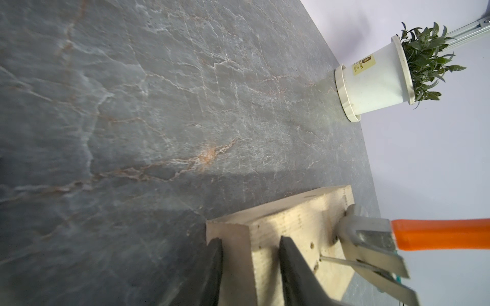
> How much more must the gripper move forward for its fingers to be level with the wooden board at x=303, y=217? (in metres)
0.026
> quick check: the wooden board at x=303, y=217 left or right of the tool tip
right
